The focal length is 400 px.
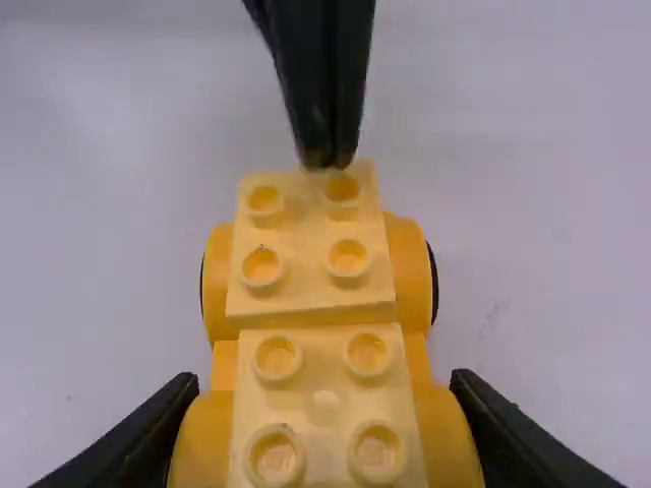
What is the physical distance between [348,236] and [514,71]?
7.12 inches

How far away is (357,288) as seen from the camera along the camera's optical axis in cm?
7.9

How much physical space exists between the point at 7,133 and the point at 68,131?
1.09 inches

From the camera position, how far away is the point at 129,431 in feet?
0.21

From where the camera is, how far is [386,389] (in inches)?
2.84

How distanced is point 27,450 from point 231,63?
7.59 inches

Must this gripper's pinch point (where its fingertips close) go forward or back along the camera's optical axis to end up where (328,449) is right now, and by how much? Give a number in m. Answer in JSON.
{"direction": "back", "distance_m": 0.029}

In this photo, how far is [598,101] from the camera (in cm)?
19.2

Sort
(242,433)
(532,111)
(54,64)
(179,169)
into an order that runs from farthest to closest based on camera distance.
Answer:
1. (54,64)
2. (532,111)
3. (179,169)
4. (242,433)

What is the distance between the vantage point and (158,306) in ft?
0.42

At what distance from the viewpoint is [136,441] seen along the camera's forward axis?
0.06 metres

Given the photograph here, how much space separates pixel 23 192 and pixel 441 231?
165 mm

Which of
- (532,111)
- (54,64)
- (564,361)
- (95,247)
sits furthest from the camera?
(54,64)

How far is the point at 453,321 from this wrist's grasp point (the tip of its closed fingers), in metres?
0.05

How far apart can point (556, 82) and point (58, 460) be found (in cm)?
25.4

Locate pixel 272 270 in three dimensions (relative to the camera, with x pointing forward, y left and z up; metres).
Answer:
(0.084, 0.011, -0.005)

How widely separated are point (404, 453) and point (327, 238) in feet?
0.14

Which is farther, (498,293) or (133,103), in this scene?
(133,103)

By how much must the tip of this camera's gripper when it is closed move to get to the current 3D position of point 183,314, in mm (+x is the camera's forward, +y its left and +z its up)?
(31, 46, 14)

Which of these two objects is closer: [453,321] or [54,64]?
[453,321]

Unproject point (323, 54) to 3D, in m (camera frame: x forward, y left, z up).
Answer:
(0.066, 0.000, 0.032)

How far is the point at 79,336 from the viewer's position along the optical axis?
0.12m

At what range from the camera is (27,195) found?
158mm

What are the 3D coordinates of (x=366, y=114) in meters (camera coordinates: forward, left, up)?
(0.187, -0.019, 0.063)

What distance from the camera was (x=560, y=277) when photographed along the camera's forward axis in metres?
0.13

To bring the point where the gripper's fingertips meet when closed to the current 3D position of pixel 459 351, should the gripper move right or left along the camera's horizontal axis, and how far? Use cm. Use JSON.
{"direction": "right", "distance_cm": 3.8}

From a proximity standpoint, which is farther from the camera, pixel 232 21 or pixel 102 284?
pixel 232 21
